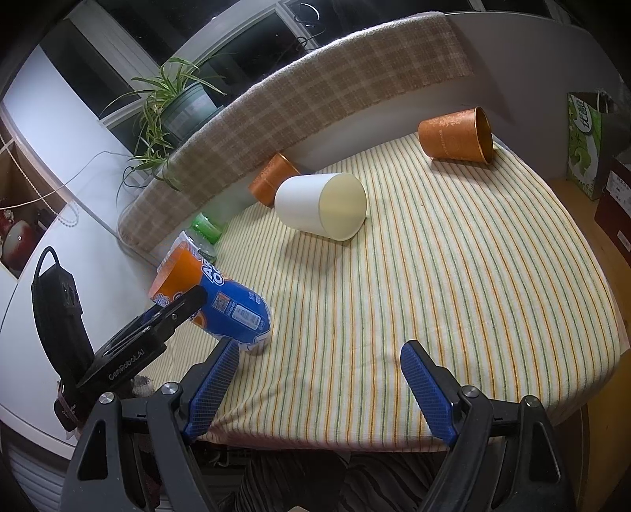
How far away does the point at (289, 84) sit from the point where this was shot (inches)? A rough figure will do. The point at (289, 84) sits about 12 inches away.
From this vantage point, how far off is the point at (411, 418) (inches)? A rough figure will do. It's 6 inches away.
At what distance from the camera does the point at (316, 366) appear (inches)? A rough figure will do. It's 8 inches away.
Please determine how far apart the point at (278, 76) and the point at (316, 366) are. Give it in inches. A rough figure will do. About 16 inches.
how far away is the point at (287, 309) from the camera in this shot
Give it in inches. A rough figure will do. The depth is 10 inches.
